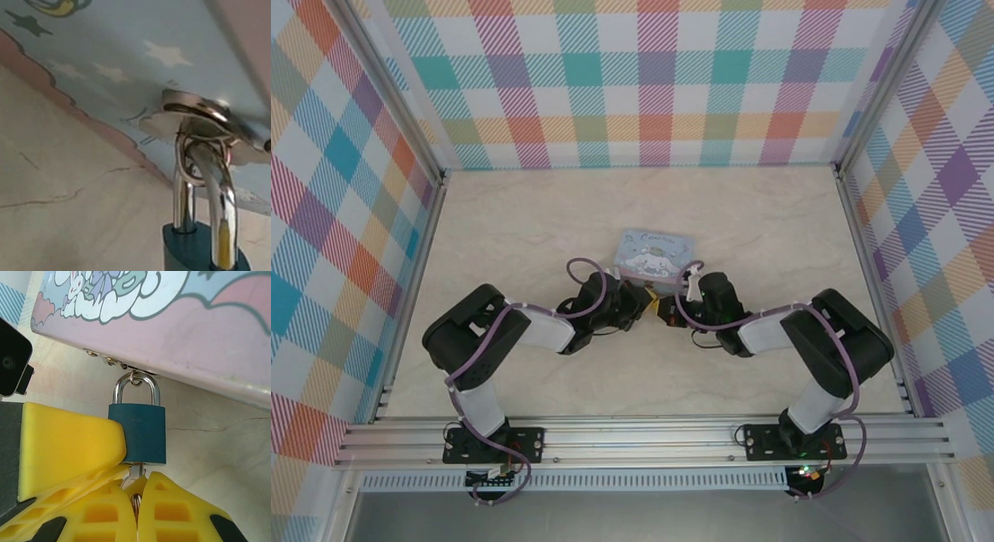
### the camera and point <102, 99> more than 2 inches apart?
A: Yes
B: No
A

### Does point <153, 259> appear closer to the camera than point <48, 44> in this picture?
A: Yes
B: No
B

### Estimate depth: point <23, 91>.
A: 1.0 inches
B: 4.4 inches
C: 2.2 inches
B

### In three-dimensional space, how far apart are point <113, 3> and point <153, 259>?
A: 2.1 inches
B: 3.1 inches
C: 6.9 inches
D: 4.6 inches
D

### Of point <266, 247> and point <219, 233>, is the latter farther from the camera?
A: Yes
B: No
B

